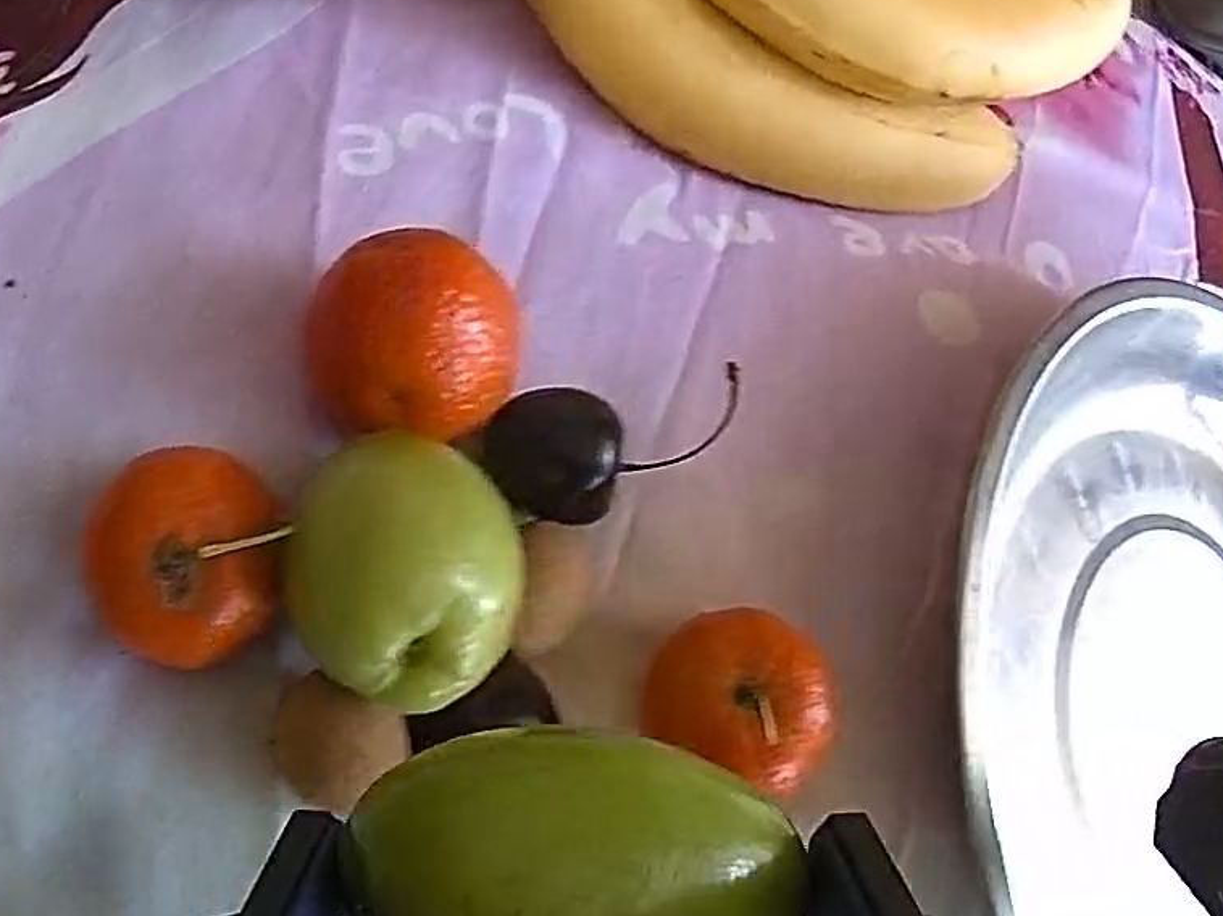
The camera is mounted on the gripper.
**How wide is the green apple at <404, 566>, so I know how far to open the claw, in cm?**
approximately 3.7 cm

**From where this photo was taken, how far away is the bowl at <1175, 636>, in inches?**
approximately 9.6 in

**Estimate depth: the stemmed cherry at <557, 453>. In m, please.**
approximately 0.177 m

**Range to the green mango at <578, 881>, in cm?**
approximately 9.8 cm

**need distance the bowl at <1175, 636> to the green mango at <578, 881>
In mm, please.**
approximately 226 mm

